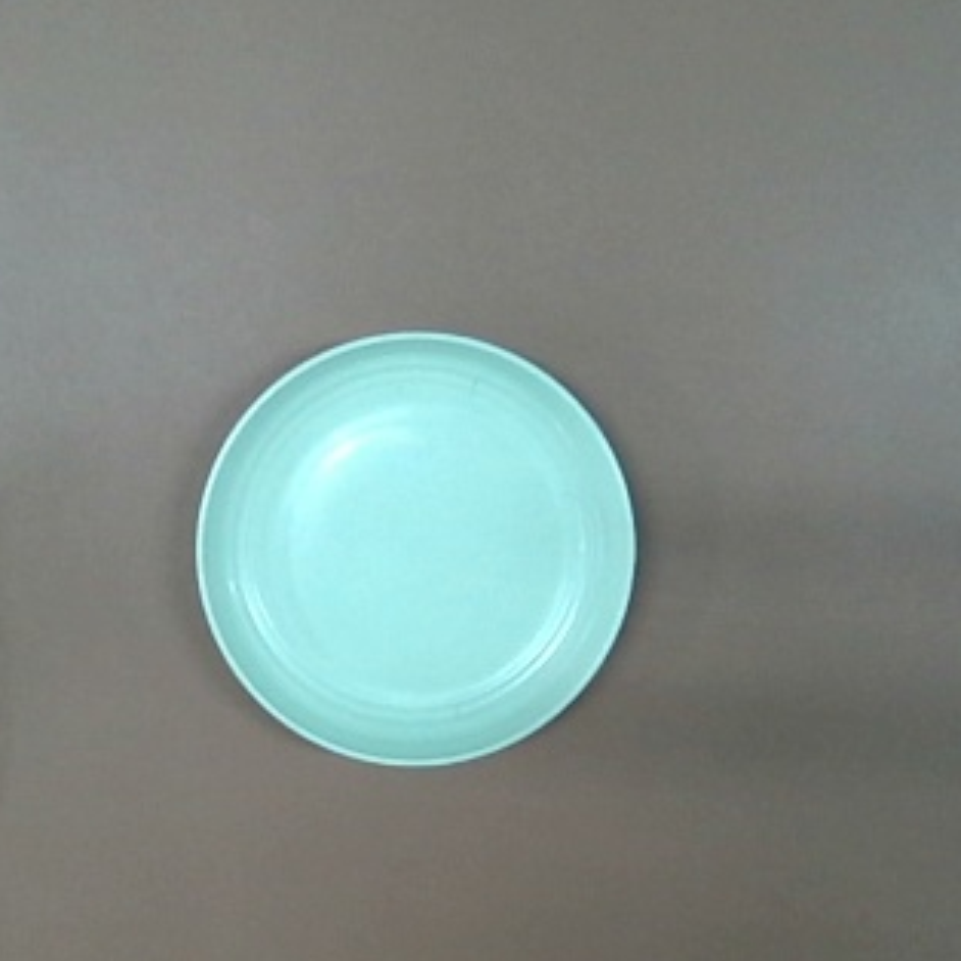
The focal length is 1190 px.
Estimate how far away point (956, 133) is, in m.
0.519
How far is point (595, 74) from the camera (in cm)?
52.2
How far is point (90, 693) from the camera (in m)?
0.583
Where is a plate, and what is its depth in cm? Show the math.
Location: (417, 549)
Edges: (197, 550), (635, 550)
Size in pixels = 635 - 197 = 438 px
Actual size ≈ 19.9 cm
Depth = focal length · actual size / size in pixels = 1190 · 19.9 / 438 = 54.1 cm
